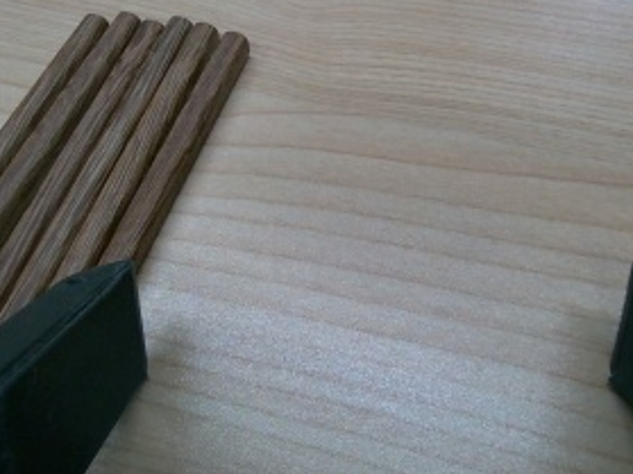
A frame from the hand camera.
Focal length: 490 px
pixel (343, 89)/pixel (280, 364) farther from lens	pixel (343, 89)
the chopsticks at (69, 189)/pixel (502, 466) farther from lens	the chopsticks at (69, 189)
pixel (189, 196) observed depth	0.117 meters
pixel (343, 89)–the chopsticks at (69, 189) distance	0.072 meters
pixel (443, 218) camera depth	0.112 meters
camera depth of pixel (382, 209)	0.114 meters
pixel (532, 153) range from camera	0.120 meters
